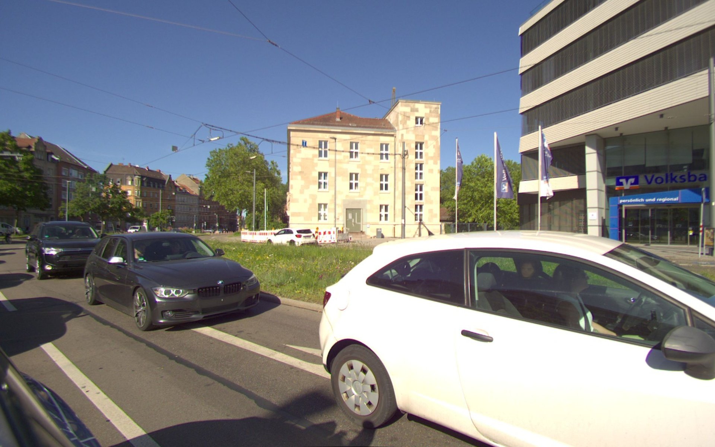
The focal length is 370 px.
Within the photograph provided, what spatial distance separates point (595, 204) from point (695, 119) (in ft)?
25.1

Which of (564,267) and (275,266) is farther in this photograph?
(275,266)

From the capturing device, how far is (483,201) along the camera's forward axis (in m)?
65.1

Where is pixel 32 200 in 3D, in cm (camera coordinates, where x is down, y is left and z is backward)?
(-260, 3948, -4590)

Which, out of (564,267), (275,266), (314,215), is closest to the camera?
(564,267)

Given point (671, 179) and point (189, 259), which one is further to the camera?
point (671, 179)

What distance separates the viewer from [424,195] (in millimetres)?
42708

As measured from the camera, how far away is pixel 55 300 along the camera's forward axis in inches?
308

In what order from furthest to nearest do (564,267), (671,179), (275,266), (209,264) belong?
(671,179), (275,266), (209,264), (564,267)

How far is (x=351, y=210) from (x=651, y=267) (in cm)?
4124

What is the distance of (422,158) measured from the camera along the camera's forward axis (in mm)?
42884

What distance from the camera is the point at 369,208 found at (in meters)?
43.1

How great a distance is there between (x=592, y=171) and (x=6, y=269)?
34.8m

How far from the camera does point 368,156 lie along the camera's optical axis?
4319 centimetres

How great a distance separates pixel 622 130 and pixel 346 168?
25624mm

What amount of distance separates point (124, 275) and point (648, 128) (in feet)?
109

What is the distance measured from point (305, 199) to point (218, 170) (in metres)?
29.5

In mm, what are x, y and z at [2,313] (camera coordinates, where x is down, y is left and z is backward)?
(1590, 6263, -6654)

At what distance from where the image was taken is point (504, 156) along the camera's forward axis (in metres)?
23.0

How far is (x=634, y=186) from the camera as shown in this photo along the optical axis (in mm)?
28008

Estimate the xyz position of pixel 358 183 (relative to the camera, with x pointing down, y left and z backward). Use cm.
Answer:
(-437, -72, -4303)

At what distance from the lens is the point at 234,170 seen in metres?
64.9
